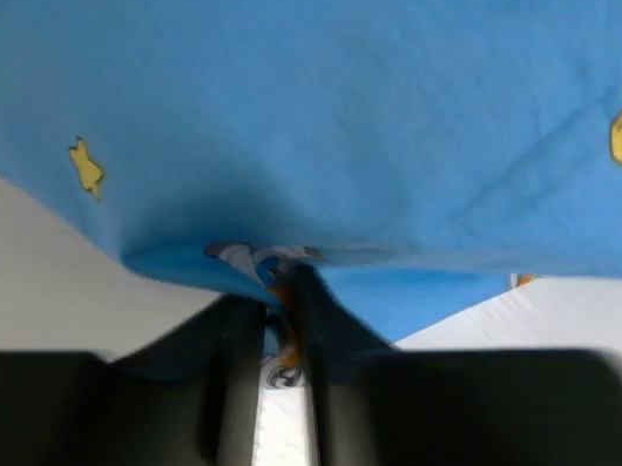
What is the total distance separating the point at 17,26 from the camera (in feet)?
0.355

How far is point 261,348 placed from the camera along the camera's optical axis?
0.425 feet

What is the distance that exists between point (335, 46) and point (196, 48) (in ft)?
0.112

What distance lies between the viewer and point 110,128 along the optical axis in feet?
0.383

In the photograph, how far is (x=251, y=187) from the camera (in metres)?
0.121

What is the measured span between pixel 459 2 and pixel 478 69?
17 millimetres

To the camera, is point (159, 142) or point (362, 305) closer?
point (159, 142)

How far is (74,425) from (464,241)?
0.118 metres

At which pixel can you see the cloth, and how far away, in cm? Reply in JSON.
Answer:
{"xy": [389, 112], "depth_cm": 11.8}

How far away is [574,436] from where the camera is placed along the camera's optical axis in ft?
0.102

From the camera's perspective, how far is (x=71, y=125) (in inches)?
4.65

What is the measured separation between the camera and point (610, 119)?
12.9 cm

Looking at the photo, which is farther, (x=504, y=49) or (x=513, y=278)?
(x=513, y=278)

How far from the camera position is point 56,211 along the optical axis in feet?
0.439

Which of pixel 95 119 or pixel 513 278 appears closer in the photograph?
pixel 95 119

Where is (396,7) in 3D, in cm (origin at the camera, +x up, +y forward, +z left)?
(5.6, 11.3, -2.1)

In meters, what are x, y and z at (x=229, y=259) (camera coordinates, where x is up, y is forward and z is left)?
(-0.008, 0.129, 0.023)

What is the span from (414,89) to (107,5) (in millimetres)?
78
